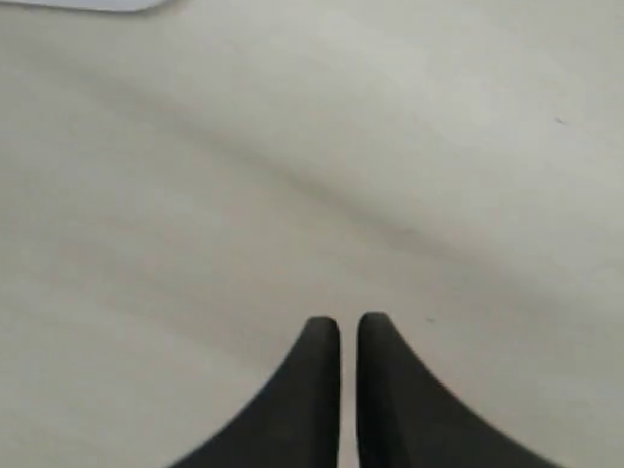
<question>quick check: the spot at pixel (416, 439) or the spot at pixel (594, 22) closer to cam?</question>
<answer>The spot at pixel (416, 439).</answer>
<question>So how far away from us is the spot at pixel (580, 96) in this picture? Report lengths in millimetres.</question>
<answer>231 mm.</answer>
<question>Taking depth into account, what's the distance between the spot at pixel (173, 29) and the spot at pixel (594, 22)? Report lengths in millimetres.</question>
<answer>162 mm.</answer>
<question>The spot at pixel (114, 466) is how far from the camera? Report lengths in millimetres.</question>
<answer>285 mm.</answer>
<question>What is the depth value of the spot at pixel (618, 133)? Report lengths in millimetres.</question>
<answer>234 mm.</answer>
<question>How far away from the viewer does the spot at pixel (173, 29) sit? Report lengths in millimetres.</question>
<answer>231 mm.</answer>
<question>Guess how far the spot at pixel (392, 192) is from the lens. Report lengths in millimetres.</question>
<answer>245 mm.</answer>
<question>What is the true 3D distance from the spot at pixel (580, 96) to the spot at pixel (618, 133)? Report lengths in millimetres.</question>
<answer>22 mm.</answer>
